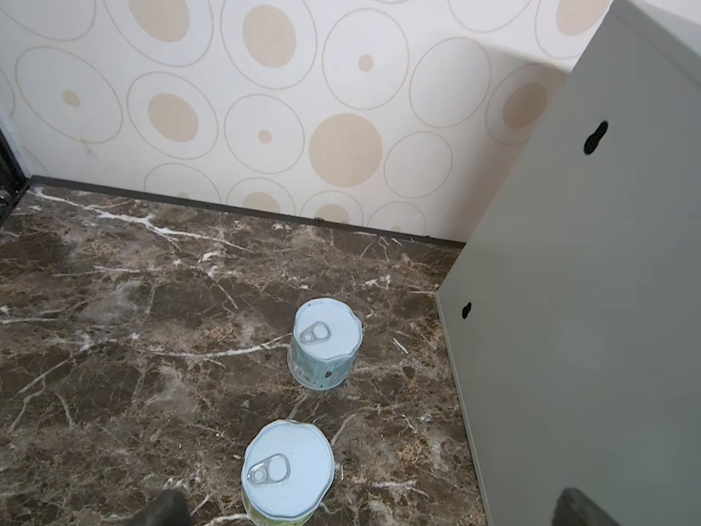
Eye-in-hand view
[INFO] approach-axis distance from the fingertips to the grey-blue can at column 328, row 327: 10.9 inches
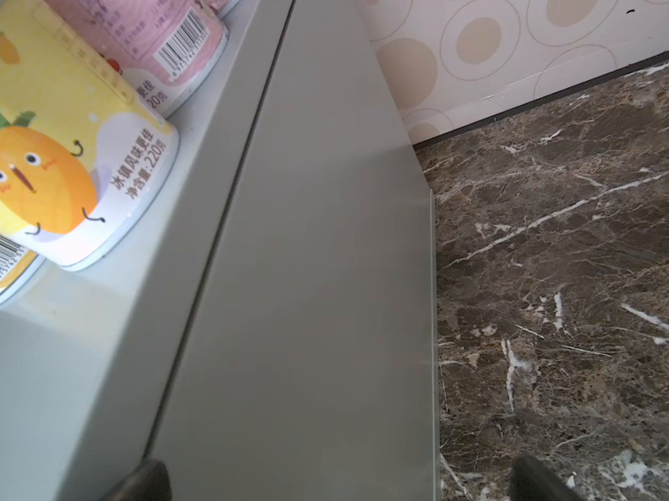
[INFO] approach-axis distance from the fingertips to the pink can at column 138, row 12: 4.7 inches
